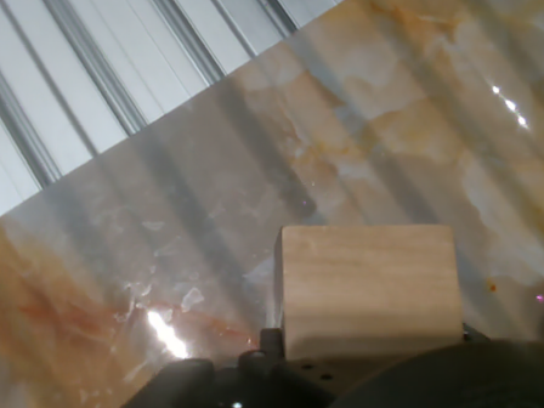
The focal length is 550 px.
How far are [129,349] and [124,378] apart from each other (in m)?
0.01

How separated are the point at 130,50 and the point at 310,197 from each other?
0.12 m

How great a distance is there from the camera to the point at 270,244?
25.1 cm

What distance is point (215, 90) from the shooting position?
26.8 cm

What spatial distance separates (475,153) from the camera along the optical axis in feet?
0.88

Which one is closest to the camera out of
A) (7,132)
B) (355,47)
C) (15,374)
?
(15,374)

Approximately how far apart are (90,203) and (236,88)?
3.48 inches

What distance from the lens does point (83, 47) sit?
0.27m

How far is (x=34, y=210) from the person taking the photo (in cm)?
24.9

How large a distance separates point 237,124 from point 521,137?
13.9cm

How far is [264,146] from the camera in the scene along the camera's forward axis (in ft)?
0.86

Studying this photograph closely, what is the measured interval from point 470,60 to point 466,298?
12.0 cm

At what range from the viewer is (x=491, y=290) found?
25.2cm

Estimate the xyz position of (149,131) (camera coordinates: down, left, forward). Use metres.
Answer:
(-0.034, 0.058, 0.261)

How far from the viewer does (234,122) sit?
26.5 centimetres

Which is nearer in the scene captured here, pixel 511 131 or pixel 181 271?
pixel 181 271

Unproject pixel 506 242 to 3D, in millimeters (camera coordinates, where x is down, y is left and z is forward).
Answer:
(18, -110, 258)

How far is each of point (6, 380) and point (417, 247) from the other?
0.590 feet

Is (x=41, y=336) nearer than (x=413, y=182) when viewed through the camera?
Yes

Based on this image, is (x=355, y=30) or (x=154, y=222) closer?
(x=154, y=222)

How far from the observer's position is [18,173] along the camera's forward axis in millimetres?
253

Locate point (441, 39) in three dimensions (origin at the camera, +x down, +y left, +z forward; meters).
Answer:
(-0.084, -0.086, 0.282)

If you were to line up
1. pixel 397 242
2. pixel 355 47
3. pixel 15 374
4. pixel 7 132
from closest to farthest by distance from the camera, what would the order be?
pixel 397 242 → pixel 15 374 → pixel 7 132 → pixel 355 47
